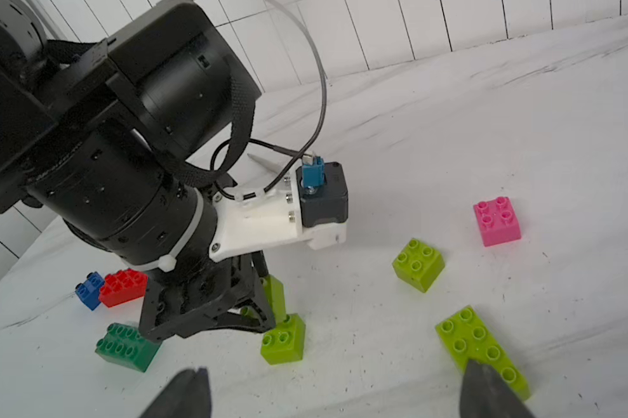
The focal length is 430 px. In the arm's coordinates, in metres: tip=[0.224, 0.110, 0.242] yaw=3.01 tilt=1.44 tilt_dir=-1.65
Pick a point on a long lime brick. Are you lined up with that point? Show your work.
Long lime brick: at (479, 346)
Where the gripper would land if lowered straight down: below the picture
Offset right in the picture ≈ 0.030 m
Offset up in the picture ≈ 0.126 m
Picture right, in the arm's axes = (cos(yaw), sin(yaw)) = (cos(3.01), sin(3.01)) = (-0.991, 0.131)
Picture up, in the arm's axes = (-sin(yaw), cos(yaw)) = (-0.131, -0.991)
Move = offset right × picture right + offset up × picture up = 0.030 × (-0.991, 0.131) + 0.126 × (-0.131, -0.991) = (-0.046, -0.121) m
New position = tip + move = (0.224, 0.110) + (-0.046, -0.121) = (0.178, -0.011) m
Distance to move = √((-0.046)² + (-0.121)²) = 0.129 m
Lined up (within 0.02 m)? 0.129 ≥ 0.02, so no
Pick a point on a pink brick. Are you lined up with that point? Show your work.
Pink brick: at (496, 221)
Where the gripper would land if lowered straight down: below the picture
Offset right in the picture ≈ 0.072 m
Offset up in the picture ≈ 0.225 m
Picture right, in the arm's axes = (cos(yaw), sin(yaw)) = (cos(3.01), sin(3.01)) = (-0.991, 0.131)
Picture up, in the arm's axes = (-sin(yaw), cos(yaw)) = (-0.131, -0.991)
Move = offset right × picture right + offset up × picture up = 0.072 × (-0.991, 0.131) + 0.225 × (-0.131, -0.991) = (-0.101, -0.214) m
New position = tip + move = (0.224, 0.110) + (-0.101, -0.214) = (0.123, -0.104) m
Distance to move = √((-0.101)² + (-0.214)²) = 0.237 m
Lined up (within 0.02 m)? 0.237 ≥ 0.02, so no
